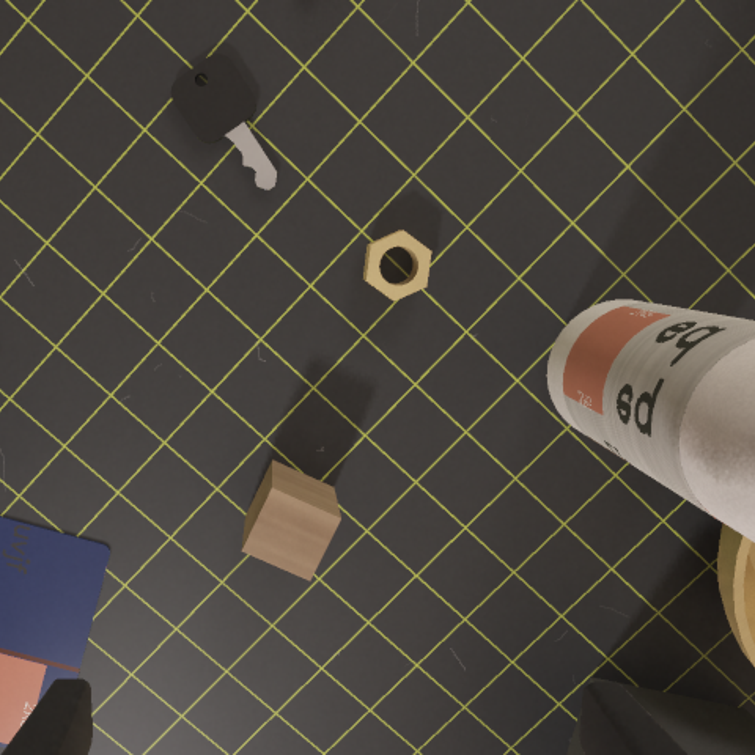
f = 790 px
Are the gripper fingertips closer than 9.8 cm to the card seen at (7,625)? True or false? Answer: False
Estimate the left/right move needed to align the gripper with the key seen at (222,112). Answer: 3.0 cm left
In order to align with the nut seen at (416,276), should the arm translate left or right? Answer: Right
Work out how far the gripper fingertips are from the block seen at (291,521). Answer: 9.1 cm
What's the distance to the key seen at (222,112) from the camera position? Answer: 24.6 cm
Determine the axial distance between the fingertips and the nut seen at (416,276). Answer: 11.3 cm
